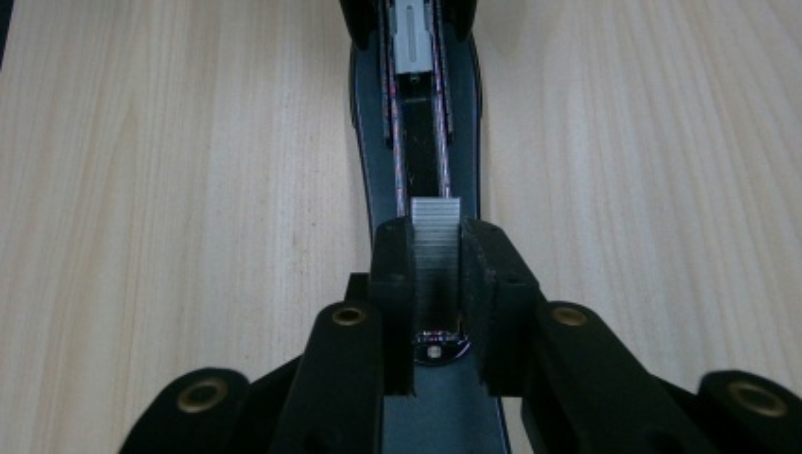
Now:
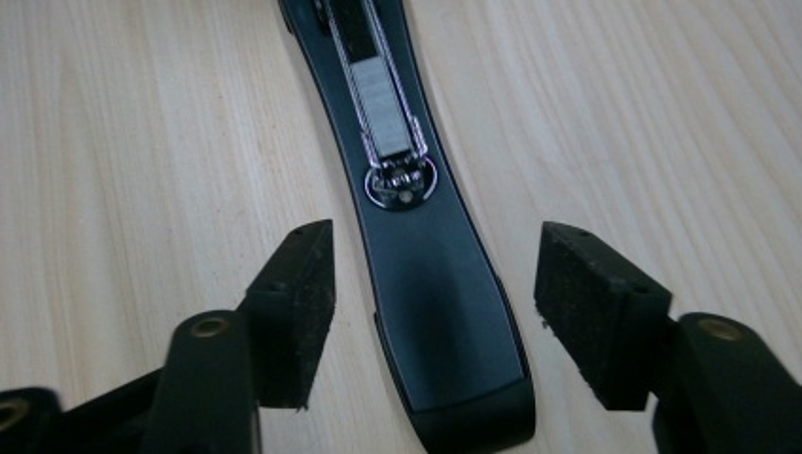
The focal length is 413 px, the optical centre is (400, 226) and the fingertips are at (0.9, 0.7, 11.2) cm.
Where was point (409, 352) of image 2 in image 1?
out of view
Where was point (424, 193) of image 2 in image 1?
[455, 353]
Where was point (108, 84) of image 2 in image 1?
[164, 139]
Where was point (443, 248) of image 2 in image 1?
[464, 413]
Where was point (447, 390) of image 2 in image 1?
out of view
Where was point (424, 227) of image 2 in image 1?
[448, 390]
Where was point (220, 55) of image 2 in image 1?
[278, 135]
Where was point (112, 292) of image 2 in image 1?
[109, 359]
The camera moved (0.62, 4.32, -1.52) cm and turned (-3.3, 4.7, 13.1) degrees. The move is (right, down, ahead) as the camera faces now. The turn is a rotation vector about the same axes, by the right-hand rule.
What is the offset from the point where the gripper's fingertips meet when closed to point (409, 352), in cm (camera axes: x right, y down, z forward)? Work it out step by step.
Same point in image 1: out of view, so can't triangulate
Depth by eye ≈ 15.0 cm
Right of the camera = (x - centre x) × depth / focal length = (409 - 400) × 15.0 / 413 = 0.3 cm
Down from the camera = (y - centre y) × depth / focal length = (352 - 226) × 15.0 / 413 = 4.6 cm
From the fingertips = (right, down, depth) - fingertips = (0.3, 4.6, 15.0) - (0.9, 0.7, 11.2) = (-0.6, 3.9, 3.8) cm
Would the fingertips close on that exact spot? no
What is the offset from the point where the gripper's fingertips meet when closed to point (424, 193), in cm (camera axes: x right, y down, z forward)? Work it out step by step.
Same point in image 1: (455, 353)
Lens distortion: small
Corrected for the turn = (455, 353) rotated by (3.3, -4.7, -13.1) degrees = (444, 315)
Parallax in y = 315 - 193 = 122 px
Pixels from centre = 315 - 226 = 89 px
Depth = (focal length × move down - pixels from centre × move ahead) / parallax = (413 × 4.32 - 89 × (-1.52)) / 122 = (1784.16 - (-135.28)) / 122 = 1919.44 / 122 = 15.7 cm
Right of the camera = (x - centre x) × depth / focal length = (424 - 400) × 15.7 / 413 = 0.9 cm
Down from the camera = (y - centre y) × depth / focal length = (193 - 226) × 15.7 / 413 = -1.3 cm
From the fingertips = (right, down, depth) - fingertips = (0.9, -1.3, 15.7) - (0.9, 0.7, 11.2) = (0.0, -2.0, 4.5) cm
Would the fingertips close on that exact spot? no
